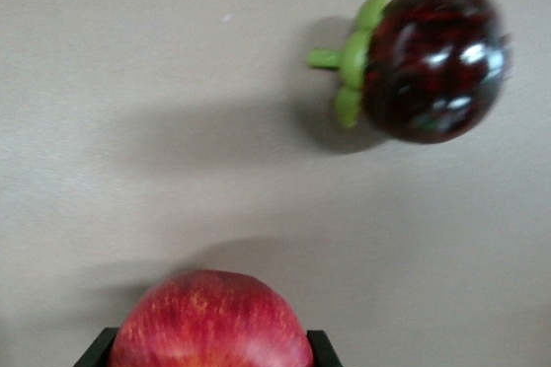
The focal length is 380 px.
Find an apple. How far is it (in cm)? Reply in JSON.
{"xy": [211, 360], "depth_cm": 11.4}
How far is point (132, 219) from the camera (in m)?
0.184
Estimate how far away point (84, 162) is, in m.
0.177
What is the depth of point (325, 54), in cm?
17.4
